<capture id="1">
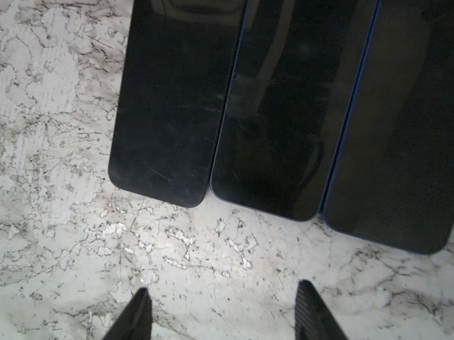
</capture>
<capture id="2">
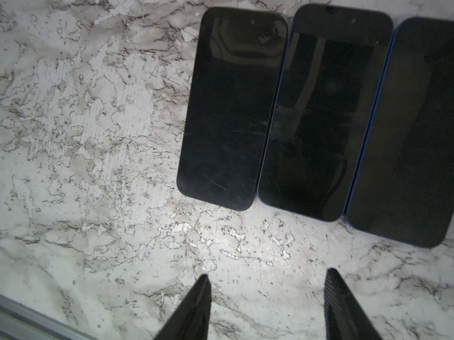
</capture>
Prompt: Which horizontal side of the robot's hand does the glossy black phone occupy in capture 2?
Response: right

